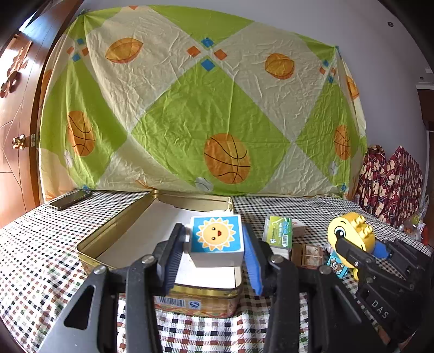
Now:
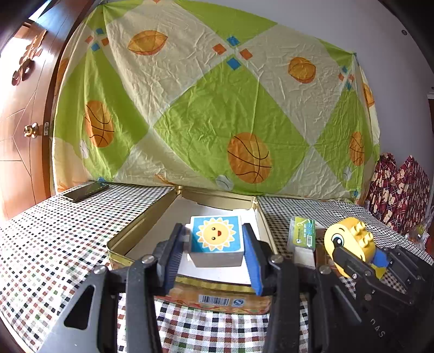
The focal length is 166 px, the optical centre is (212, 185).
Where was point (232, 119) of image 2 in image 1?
[207, 121]
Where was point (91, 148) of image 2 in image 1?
[74, 157]
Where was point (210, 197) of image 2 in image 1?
[186, 199]
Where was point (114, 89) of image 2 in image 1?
[94, 98]
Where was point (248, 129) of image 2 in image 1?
[224, 130]
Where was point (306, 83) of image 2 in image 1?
[284, 79]
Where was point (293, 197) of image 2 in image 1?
[276, 196]
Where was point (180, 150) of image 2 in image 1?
[158, 154]
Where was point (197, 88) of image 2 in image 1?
[172, 92]
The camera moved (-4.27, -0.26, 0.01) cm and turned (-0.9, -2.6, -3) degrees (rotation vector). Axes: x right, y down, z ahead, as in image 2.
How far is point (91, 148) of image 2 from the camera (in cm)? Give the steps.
In image 1: (74, 157)
Lens distortion: too large to triangulate
Depth: about 44.3 cm
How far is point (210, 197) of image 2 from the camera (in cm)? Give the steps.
In image 1: (186, 199)
Lens distortion: small
With the camera's turn undone = (186, 199) rotated by (0.9, 2.6, 3) degrees = (193, 195)
Parallax in x = 193 - 210 = -17 px
Pixels from centre = 193 - 212 = -19 px
Depth = (focal length * move right - pixels from centre * move ahead) / parallax = (166 * (-4.27) - (-19) * 0.01) / (-17) = (-708.82 - (-0.19)) / (-17) = -708.63 / (-17) = 41.7 cm
